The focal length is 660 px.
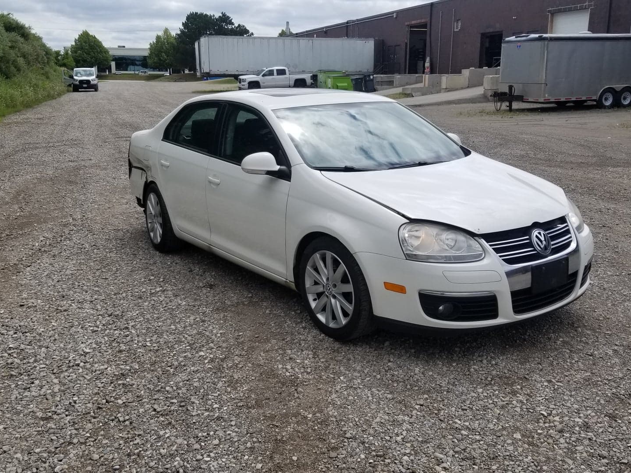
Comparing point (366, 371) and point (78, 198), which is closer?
point (366, 371)

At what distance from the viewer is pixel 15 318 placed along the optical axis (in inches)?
196

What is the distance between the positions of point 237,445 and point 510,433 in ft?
4.48

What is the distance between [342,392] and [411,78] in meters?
48.3

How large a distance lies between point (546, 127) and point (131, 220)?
14.8 meters

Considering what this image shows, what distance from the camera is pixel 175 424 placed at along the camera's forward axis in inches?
136

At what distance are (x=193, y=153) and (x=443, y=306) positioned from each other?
284cm

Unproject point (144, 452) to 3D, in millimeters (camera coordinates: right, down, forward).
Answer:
(-829, 1046, 3225)

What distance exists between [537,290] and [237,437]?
1993 millimetres

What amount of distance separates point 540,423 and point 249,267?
8.34 feet

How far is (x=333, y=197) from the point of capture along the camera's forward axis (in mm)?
4284

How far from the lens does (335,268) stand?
4327 mm

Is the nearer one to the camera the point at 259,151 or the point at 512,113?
the point at 259,151

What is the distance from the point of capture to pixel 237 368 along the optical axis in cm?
408

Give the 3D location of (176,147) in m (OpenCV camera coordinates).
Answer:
(-1.26, -0.81, 6.06)

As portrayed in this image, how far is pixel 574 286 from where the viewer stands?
14.2 ft

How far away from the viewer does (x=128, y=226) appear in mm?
7758

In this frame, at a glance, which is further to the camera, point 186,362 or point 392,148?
point 392,148

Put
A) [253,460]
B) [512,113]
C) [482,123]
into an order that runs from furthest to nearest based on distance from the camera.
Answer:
[512,113] > [482,123] > [253,460]

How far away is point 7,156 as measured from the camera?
1384 centimetres

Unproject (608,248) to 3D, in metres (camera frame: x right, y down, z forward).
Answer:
(2.92, 0.12, 6.54)

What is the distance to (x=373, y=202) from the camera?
410cm

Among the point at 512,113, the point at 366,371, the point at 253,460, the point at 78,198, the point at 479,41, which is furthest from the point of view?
the point at 479,41
